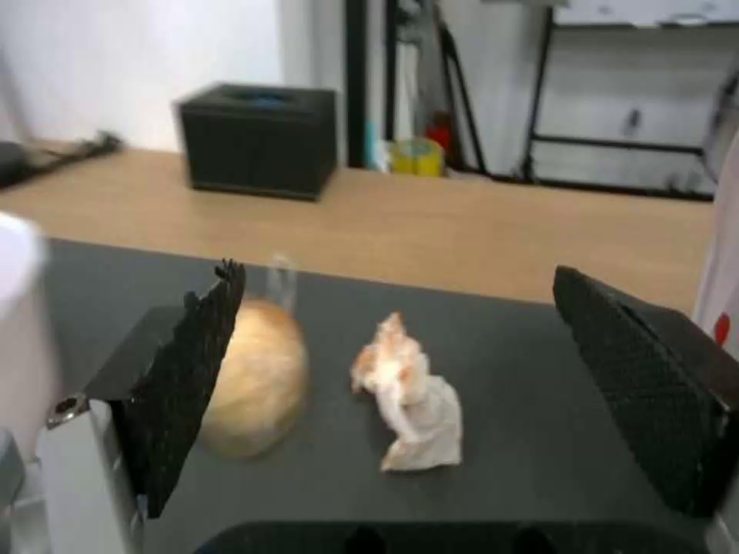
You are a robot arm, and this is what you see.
nearer to lens (point (95, 150) / point (282, 303)): point (282, 303)
point (295, 337) depth value (inches): 10.2
distance from camera to point (400, 408) (inches): 9.4
point (249, 100) distance from viewpoint (inches): 21.3
farther one between point (377, 314) and point (551, 135): point (551, 135)
measured distance point (95, 150) to point (551, 135) (inches): 106.8
